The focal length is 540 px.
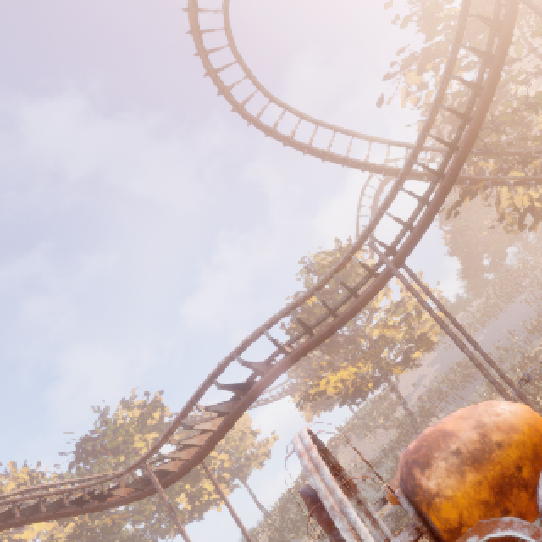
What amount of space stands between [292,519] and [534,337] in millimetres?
29046

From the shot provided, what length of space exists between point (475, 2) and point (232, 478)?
188ft

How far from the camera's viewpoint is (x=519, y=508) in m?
1.65

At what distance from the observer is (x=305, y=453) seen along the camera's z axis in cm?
172

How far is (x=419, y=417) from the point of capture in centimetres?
4624

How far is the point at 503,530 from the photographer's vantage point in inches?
39.3

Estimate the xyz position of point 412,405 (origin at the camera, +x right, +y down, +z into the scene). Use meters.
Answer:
(14.13, 13.04, 52.34)

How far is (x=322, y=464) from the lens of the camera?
163cm

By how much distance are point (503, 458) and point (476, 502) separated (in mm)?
161

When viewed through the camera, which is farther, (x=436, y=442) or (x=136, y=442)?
(x=136, y=442)

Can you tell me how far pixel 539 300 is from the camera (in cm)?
4537

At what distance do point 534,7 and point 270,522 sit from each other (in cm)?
5896

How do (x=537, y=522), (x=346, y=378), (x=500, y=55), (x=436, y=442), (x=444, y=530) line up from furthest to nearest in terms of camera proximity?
(x=346, y=378), (x=537, y=522), (x=500, y=55), (x=436, y=442), (x=444, y=530)

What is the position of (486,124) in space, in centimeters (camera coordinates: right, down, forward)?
(1075, -726, 2530)

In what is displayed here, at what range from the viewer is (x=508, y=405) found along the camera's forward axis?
1.84m

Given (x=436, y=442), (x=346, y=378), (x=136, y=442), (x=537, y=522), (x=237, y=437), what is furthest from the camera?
(x=237, y=437)

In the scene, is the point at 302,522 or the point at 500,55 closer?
the point at 500,55

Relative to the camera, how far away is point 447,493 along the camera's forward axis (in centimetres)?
168

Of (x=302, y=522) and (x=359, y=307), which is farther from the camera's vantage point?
(x=302, y=522)

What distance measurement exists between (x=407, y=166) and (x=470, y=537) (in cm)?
1474

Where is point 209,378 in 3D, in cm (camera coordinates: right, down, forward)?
(-168, 310, 1641)

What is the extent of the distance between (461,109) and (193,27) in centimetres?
1377

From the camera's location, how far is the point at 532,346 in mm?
39098
